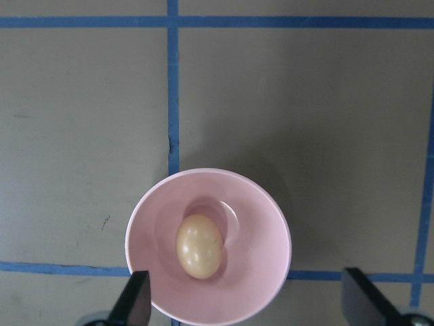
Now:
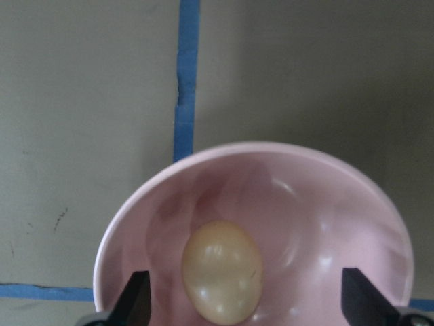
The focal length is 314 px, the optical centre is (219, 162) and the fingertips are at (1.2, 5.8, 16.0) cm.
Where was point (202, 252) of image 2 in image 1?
[186, 232]
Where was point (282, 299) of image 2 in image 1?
[234, 262]
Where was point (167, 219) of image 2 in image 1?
[166, 215]
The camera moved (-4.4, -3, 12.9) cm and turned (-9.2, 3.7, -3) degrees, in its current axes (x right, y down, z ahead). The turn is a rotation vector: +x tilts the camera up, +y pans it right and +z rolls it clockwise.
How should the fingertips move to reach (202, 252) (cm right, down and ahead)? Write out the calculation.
In image 1: (186, 232)
Lens distortion: small
Corrected for the turn = (186, 232) rotated by (9.2, -3.7, 3) degrees = (164, 179)
Parallax in y = 179 - 252 = -73 px
Pixels from centre = 179 - 162 = 17 px
Depth = (focal length * move down - pixels from centre * move ahead) / parallax = (314 * (-3) - 17 * 12.9) / (-73) = (-942 - 219.3) / (-73) = -1161.3 / (-73) = 15.9 cm
Right of the camera = (x - centre x) * depth / focal length = (202 - 219) * 15.9 / 314 = -0.9 cm
Down from the camera = (y - centre y) * depth / focal length = (252 - 162) * 15.9 / 314 = 4.6 cm
Offset = (right, down, depth) - fingertips = (-0.9, 4.6, 15.9) - (1.2, 5.8, 16.0) = (-2.1, -1.2, -0.1) cm
Between the fingers? maybe
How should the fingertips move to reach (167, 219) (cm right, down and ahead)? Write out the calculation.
In image 1: (166, 215)
Lens distortion: small
Corrected for the turn = (166, 215) rotated by (9.2, -3.7, 3) degrees = (144, 161)
Parallax in y = 161 - 219 = -58 px
Pixels from centre = 161 - 162 = -1 px
Depth = (focal length * move down - pixels from centre * move ahead) / parallax = (314 * (-3) - (-1) * 12.9) / (-58) = (-942 - (-12.9)) / (-58) = -929.1 / (-58) = 16.0 cm
Right of the camera = (x - centre x) * depth / focal length = (167 - 219) * 16.0 / 314 = -2.6 cm
Down from the camera = (y - centre y) * depth / focal length = (219 - 162) * 16.0 / 314 = 2.9 cm
Offset = (right, down, depth) - fingertips = (-2.6, 2.9, 16.0) - (1.2, 5.8, 16.0) = (-3.8, -2.9, 0.0) cm
Between the fingers? no
